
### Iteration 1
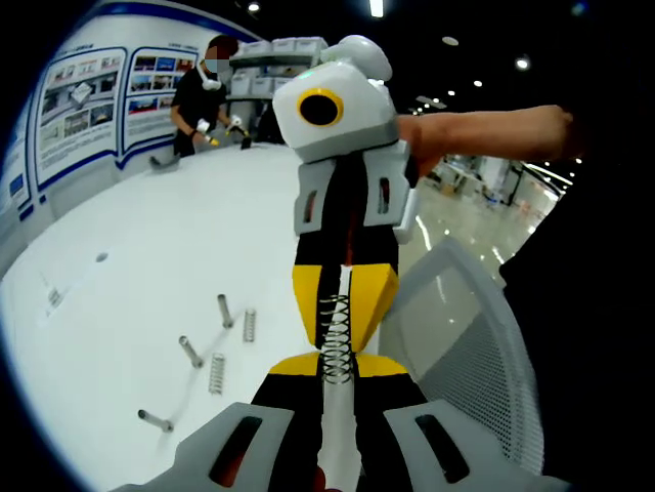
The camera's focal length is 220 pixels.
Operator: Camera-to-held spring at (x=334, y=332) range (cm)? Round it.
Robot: 11cm

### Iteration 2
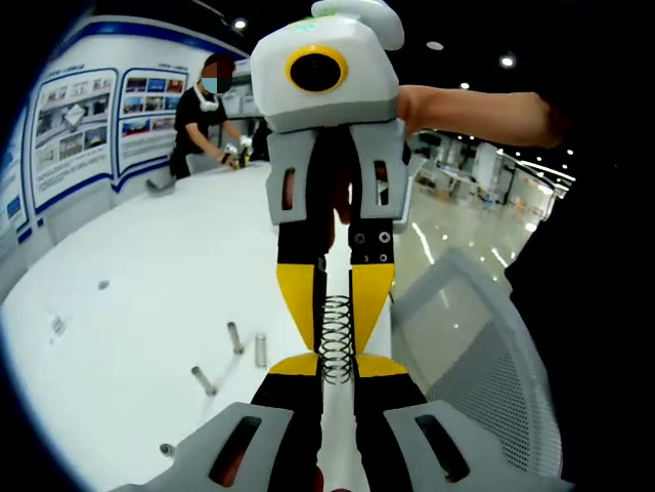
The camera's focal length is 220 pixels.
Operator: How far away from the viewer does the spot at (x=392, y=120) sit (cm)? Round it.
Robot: 11cm
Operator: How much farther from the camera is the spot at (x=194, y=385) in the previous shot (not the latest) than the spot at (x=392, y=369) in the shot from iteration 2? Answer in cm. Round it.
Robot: 10cm
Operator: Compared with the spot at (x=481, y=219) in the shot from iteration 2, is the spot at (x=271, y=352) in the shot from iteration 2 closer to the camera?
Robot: Yep
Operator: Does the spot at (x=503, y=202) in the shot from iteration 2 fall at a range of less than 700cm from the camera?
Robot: Yep
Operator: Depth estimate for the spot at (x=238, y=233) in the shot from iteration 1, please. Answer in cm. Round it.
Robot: 46cm
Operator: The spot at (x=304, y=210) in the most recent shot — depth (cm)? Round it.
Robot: 11cm
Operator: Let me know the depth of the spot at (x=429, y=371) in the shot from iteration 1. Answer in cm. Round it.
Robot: 24cm
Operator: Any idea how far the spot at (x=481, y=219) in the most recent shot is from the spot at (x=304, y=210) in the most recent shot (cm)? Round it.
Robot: 496cm
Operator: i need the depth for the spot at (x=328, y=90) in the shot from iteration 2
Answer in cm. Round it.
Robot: 8cm
